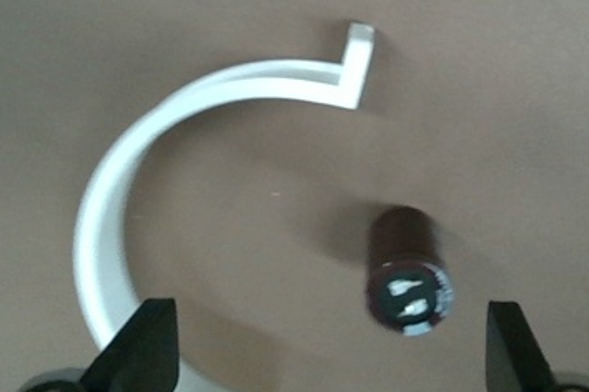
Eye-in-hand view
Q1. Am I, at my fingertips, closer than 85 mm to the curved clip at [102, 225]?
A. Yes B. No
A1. B

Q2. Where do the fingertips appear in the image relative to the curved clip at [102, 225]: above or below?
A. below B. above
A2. A

